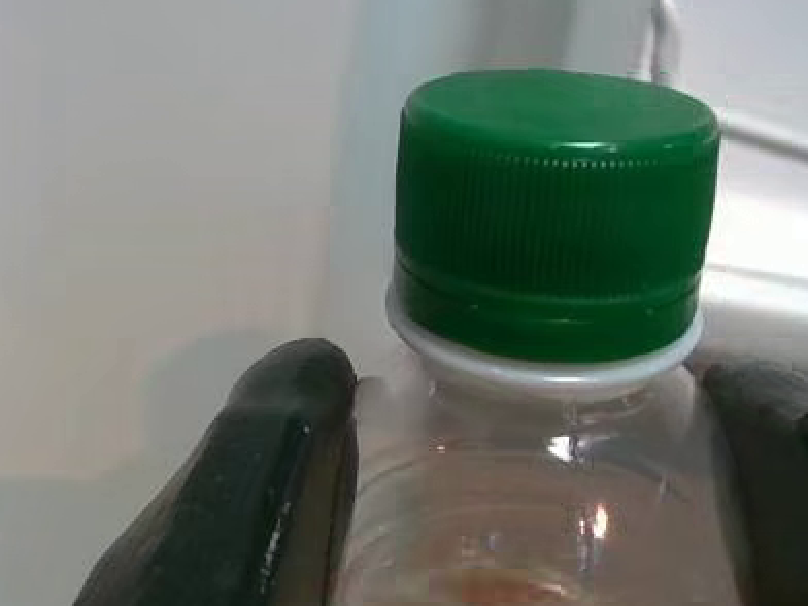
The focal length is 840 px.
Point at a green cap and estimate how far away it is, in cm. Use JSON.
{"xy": [557, 209], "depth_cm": 6.8}
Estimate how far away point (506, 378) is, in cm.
7.6
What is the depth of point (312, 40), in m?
0.16
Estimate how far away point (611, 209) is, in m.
0.07
